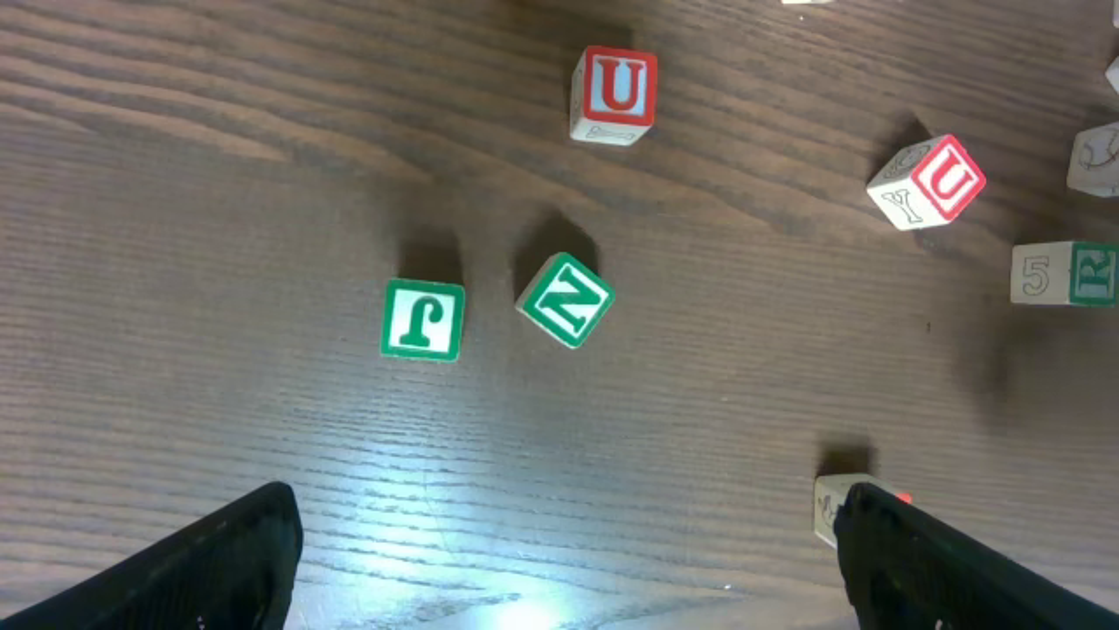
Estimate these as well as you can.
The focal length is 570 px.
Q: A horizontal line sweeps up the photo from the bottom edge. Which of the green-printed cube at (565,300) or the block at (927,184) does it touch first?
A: The green-printed cube
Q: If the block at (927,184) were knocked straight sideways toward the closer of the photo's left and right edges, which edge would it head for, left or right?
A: Right
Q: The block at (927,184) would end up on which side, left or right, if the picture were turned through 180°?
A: Left
